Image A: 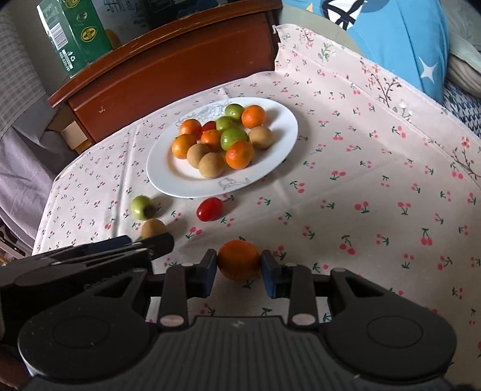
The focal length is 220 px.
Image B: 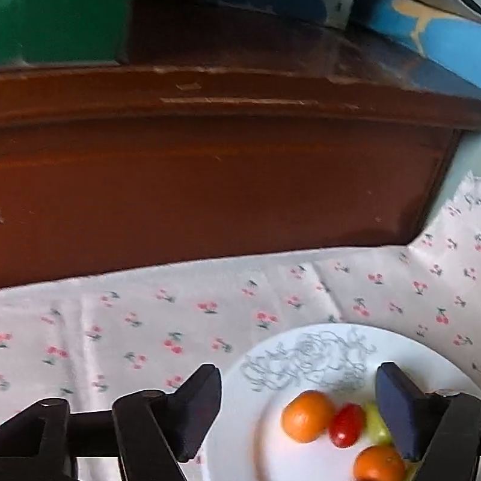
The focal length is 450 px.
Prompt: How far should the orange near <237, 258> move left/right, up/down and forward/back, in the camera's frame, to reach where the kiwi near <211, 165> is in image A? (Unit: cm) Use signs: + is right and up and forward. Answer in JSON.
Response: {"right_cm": -2.8, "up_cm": 7.4, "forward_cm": 10.0}

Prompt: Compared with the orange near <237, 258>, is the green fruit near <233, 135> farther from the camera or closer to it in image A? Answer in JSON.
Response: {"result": "farther"}

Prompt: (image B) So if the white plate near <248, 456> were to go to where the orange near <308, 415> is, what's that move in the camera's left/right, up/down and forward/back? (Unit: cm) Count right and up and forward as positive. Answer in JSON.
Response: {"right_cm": 3.4, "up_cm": 2.4, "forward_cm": 0.5}

